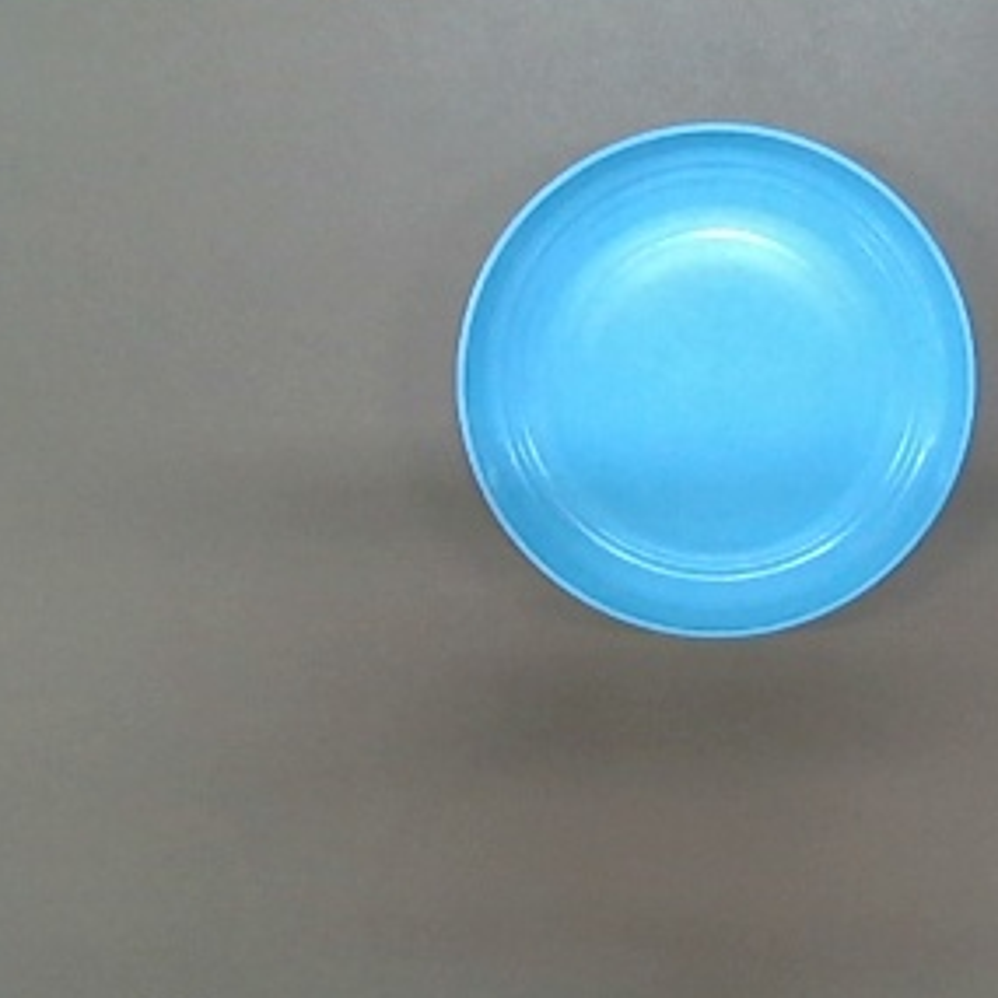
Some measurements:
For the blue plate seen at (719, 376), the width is 19.7 cm.
